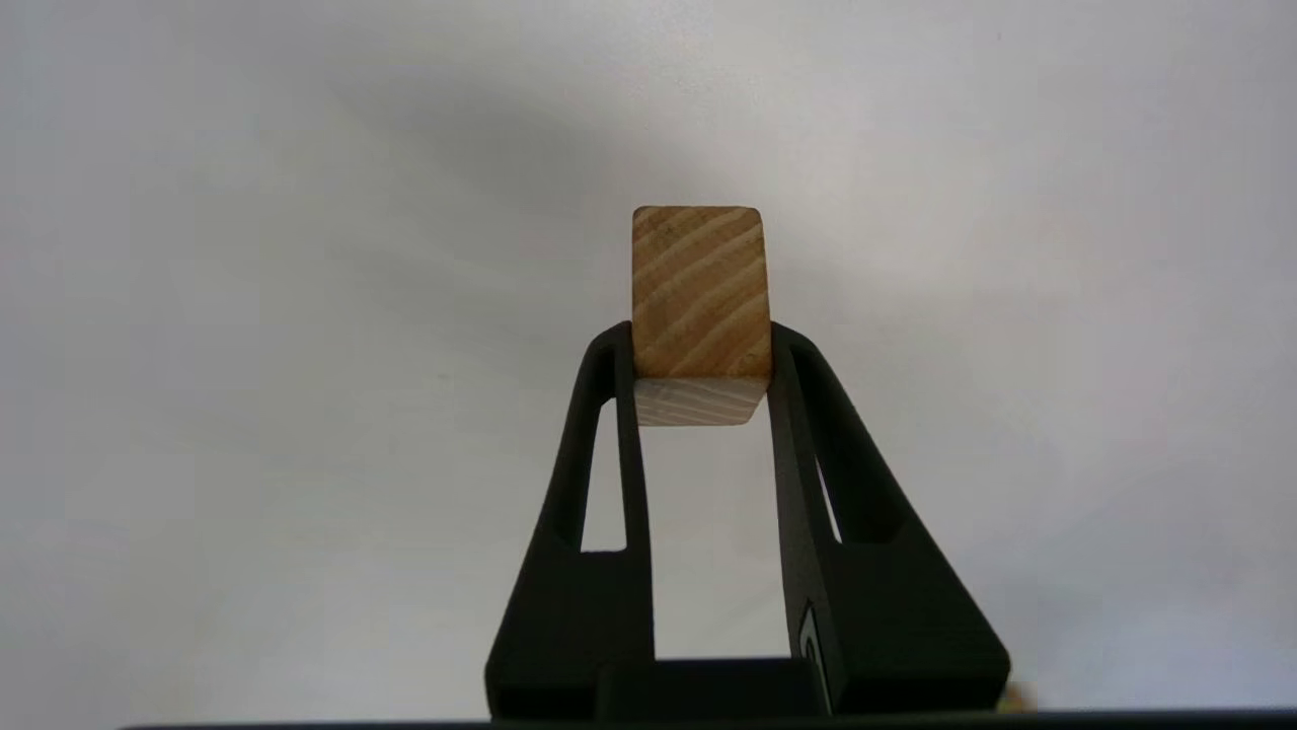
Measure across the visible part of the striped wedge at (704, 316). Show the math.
Actual size ≈ 2.4 cm
Endpoints: (631, 316), (769, 316)
Size in pixels = 769 - 631 = 138 px
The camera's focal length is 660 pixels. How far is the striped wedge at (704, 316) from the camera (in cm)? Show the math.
Distance from the camera = focal length · actual size / size in pixels = 660 · 2.4 / 138 = 11.5 cm
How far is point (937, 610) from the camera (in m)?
0.071
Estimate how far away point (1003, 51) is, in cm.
19.0
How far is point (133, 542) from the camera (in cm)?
23.0
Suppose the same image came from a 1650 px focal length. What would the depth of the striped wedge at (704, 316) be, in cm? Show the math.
Distance from the camera = focal length · actual size / size in pixels = 1650 · 2.4 / 138 = 28.7 cm
